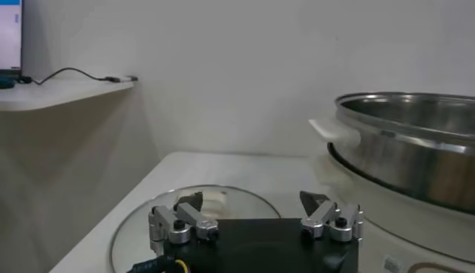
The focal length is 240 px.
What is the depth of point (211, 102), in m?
0.69
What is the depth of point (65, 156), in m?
0.80
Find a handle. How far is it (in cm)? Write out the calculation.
Position in the image: (337, 133)
Endpoints: (312, 126), (360, 136)
Apparent size = √((360 - 312)² + (136 - 126)²) = 49 px
Physical size ≈ 6.2 cm
Depth = focal length × physical size / apparent size = 240 × 6.2 / 49 = 30.4 cm
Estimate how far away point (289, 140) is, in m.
0.70
